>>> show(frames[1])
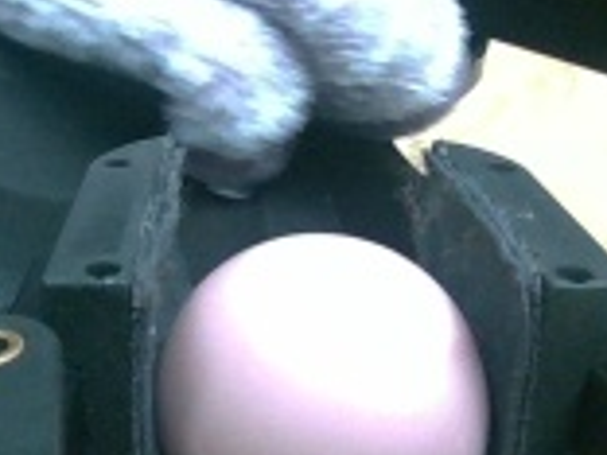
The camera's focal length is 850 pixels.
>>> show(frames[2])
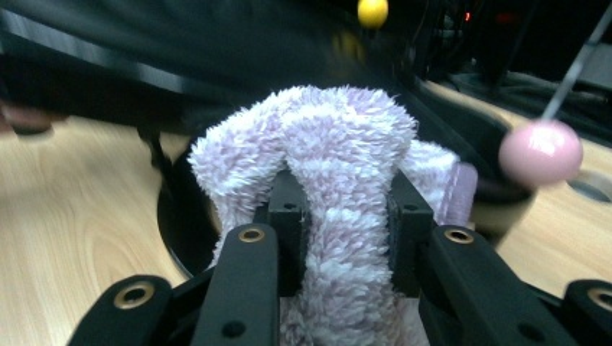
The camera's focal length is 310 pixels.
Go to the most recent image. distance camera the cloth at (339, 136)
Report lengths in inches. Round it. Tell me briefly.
About 4 inches.

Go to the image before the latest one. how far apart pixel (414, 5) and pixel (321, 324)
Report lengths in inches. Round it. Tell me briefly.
Straight line: 4 inches.

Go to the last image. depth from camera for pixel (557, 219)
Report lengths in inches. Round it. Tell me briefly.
The camera is 11 inches from pixel (557, 219).

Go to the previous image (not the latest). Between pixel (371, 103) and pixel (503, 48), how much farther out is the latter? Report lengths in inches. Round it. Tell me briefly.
About 16 inches.

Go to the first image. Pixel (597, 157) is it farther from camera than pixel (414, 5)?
yes

